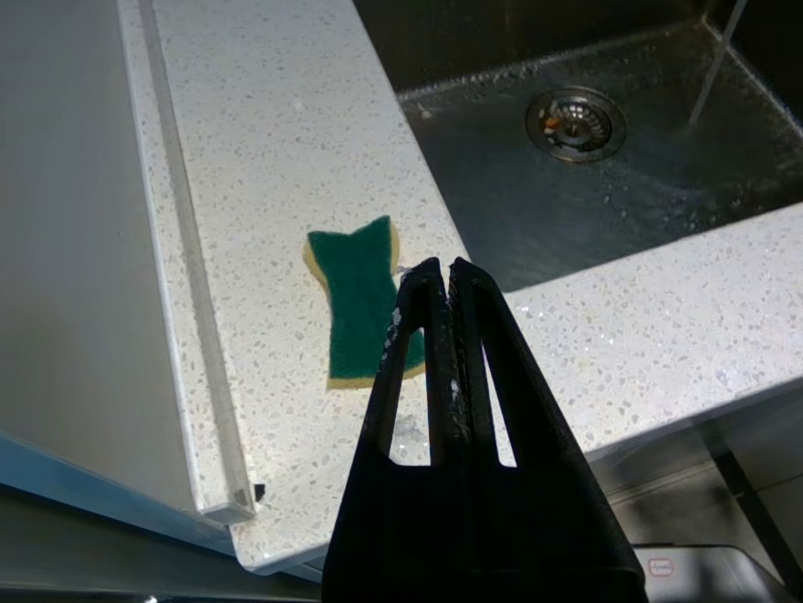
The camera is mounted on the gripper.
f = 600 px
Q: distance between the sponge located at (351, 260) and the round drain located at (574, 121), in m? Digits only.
0.475
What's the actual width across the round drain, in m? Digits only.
0.117
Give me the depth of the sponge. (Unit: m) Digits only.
0.351
